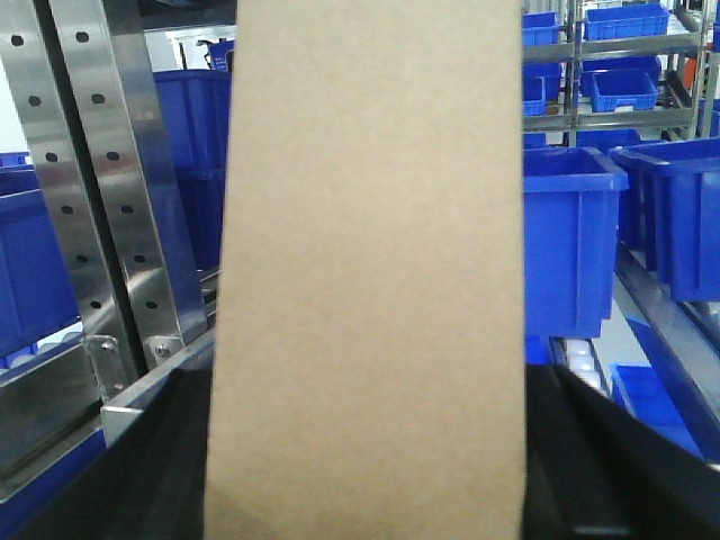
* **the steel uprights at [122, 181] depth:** 51.0 centimetres
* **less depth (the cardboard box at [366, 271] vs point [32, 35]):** the cardboard box at [366, 271]
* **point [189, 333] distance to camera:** 58.0 centimetres
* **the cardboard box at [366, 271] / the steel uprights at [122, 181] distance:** 48.0 centimetres
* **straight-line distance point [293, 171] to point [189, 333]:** 52.9 centimetres
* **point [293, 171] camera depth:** 8.8 centimetres
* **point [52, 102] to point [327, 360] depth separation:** 39.7 centimetres
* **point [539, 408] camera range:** 9.3 centimetres
